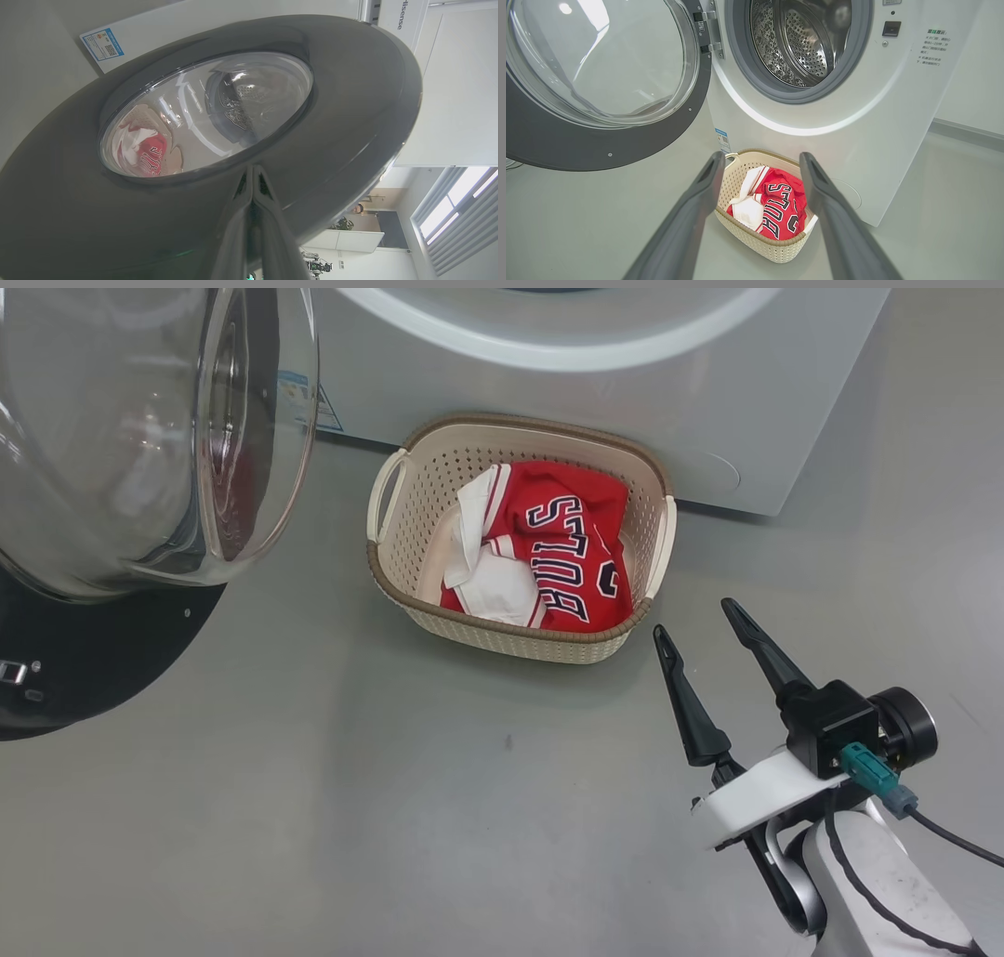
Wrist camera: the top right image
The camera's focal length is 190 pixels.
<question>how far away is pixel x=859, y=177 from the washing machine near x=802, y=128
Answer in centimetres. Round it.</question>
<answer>18 centimeters</answer>
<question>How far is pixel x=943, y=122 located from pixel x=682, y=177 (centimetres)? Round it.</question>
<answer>115 centimeters</answer>
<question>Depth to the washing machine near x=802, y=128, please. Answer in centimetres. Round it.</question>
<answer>49 centimeters</answer>
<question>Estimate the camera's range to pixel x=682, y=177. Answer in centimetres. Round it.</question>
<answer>76 centimeters</answer>
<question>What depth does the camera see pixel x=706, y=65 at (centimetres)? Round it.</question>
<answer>49 centimeters</answer>
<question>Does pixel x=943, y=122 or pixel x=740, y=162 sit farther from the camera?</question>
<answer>Pixel x=943, y=122</answer>
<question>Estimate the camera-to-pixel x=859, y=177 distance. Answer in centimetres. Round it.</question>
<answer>45 centimeters</answer>
